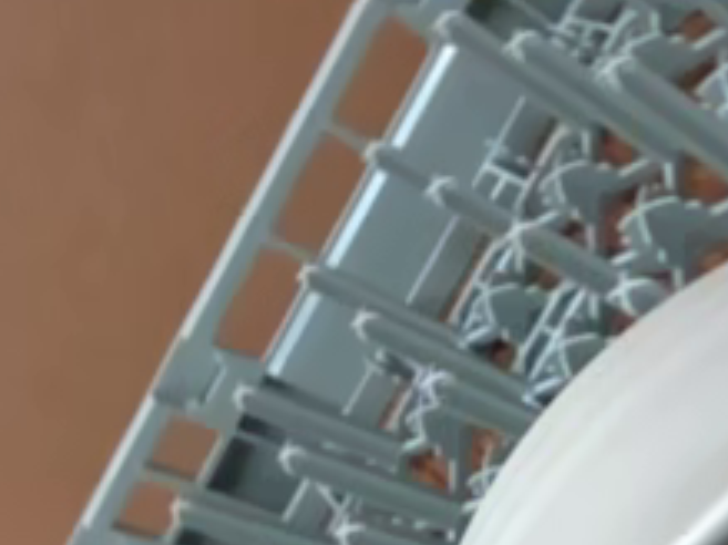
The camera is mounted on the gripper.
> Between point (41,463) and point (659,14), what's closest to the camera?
Point (659,14)
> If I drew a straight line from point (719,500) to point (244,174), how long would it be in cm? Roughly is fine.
50 cm
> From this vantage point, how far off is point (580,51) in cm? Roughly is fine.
43 cm
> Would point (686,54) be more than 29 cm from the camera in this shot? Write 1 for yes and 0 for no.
1
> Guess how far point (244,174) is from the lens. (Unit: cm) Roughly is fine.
55 cm
